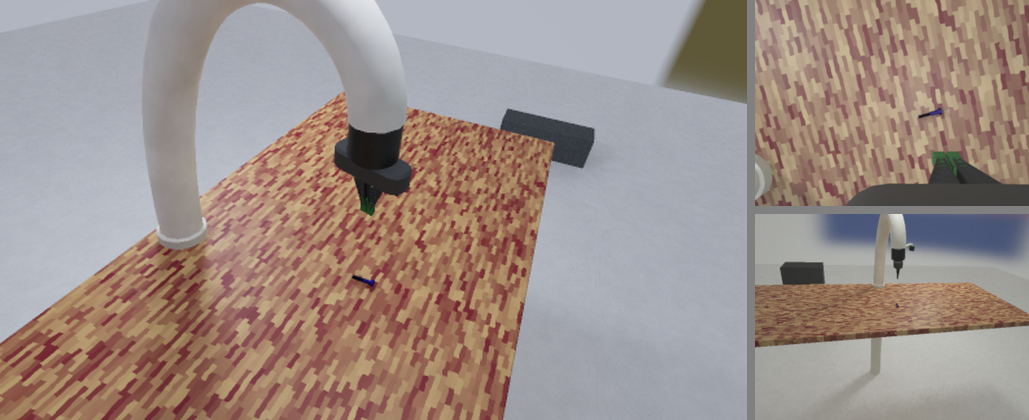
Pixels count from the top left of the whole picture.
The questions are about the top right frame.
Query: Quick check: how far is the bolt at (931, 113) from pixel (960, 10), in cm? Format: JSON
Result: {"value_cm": 17.7}
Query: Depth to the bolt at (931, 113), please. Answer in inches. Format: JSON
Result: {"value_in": 11.7}
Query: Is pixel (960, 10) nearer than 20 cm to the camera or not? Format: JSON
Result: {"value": false}
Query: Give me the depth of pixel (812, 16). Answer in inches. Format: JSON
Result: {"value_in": 12.6}
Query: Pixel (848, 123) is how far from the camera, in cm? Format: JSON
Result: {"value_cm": 33.1}
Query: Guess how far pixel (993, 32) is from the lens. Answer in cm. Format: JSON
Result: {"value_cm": 27.8}
